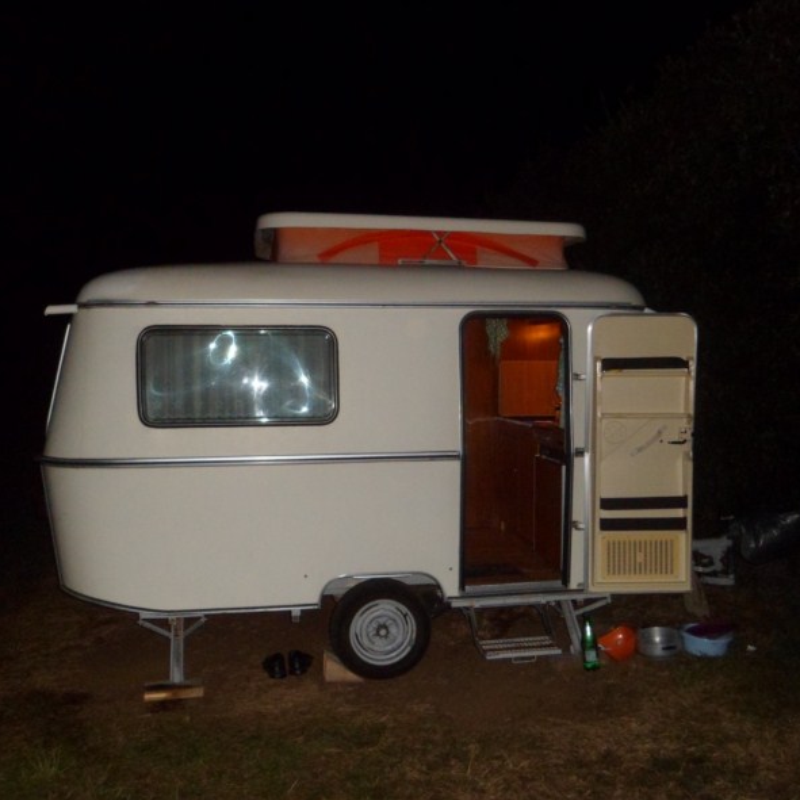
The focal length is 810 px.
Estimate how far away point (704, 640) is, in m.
4.83
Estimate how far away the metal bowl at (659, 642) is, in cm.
490.4
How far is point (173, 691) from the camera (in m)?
4.22
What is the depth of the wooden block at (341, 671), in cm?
447.9
